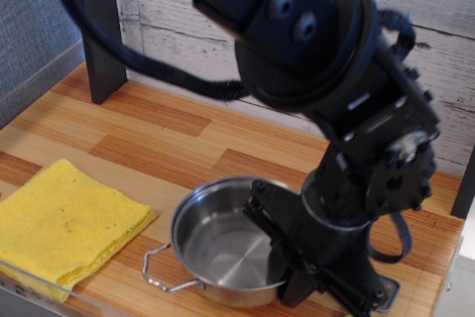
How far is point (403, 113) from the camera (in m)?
0.230
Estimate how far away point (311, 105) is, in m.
0.191
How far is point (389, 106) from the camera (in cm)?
22.3
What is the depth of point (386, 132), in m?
0.237
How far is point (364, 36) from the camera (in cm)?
18.3
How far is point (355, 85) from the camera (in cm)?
21.3
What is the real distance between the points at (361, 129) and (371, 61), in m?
0.032
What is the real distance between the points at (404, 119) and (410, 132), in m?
0.012
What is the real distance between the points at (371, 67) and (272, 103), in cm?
3.8
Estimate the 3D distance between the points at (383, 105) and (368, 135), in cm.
1.5
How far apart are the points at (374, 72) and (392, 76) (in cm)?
1.7
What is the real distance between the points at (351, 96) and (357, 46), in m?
0.036
